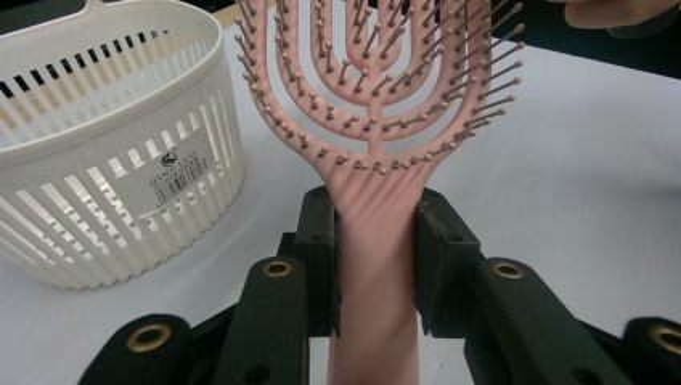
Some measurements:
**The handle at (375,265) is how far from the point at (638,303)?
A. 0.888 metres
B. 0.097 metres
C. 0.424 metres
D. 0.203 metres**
D. 0.203 metres

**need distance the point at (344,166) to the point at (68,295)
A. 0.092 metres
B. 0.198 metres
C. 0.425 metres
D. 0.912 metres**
B. 0.198 metres

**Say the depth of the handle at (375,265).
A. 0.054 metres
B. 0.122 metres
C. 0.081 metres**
C. 0.081 metres

